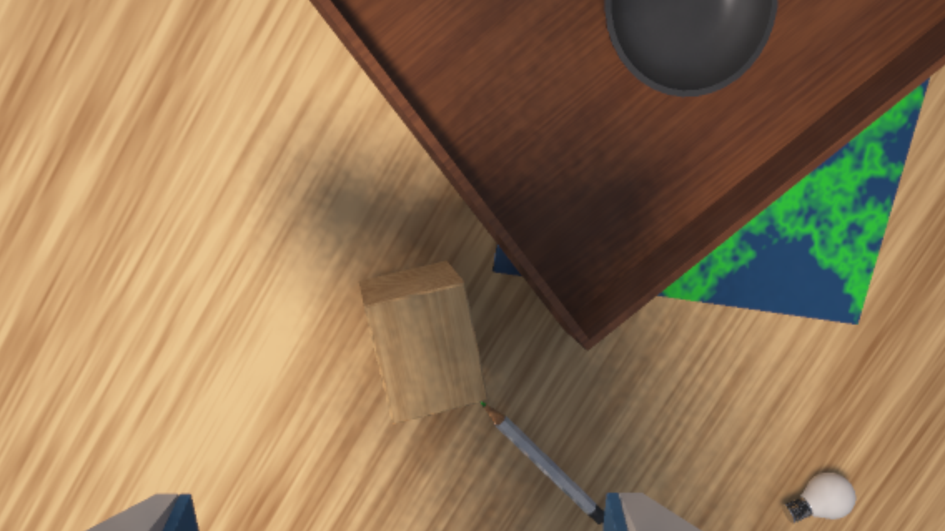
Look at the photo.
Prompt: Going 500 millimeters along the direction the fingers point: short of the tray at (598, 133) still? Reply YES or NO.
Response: NO.

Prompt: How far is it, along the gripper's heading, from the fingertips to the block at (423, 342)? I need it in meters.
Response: Estimated 0.213 meters.

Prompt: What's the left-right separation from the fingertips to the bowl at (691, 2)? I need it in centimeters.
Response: It comes to 11.9 centimeters to the right.

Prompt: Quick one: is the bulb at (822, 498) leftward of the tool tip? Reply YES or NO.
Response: NO.

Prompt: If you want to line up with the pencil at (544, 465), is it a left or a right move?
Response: Confirmed: right.

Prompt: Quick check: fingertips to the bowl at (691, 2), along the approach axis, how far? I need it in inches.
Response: The bowl at (691, 2) is 12.4 inches ahead.

